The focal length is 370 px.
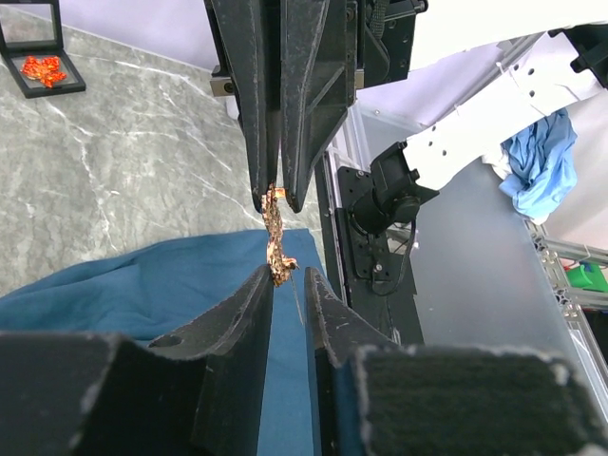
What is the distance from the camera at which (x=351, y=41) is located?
16.7 cm

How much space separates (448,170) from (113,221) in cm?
39.4

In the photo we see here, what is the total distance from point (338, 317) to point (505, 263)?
736mm

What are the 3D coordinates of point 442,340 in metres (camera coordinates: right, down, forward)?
(0.208, 0.164, 0.552)

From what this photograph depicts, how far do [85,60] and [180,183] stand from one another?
0.22 metres

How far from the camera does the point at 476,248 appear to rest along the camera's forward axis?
0.70m

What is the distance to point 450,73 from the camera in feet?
2.35

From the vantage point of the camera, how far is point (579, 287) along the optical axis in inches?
30.81

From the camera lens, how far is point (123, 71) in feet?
1.72

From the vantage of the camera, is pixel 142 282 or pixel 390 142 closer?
pixel 142 282

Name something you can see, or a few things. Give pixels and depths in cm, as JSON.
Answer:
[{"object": "small golden brooch", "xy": [276, 237], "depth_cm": 14.2}]

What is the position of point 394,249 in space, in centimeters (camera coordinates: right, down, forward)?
(14.6, 3.0, 59.1)

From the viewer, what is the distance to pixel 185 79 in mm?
570

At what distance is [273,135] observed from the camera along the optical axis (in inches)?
5.61

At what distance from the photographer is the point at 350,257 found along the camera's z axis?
0.54 metres

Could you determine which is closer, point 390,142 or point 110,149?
point 110,149

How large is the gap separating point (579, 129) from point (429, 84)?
39.1 centimetres

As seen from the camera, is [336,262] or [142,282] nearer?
[142,282]
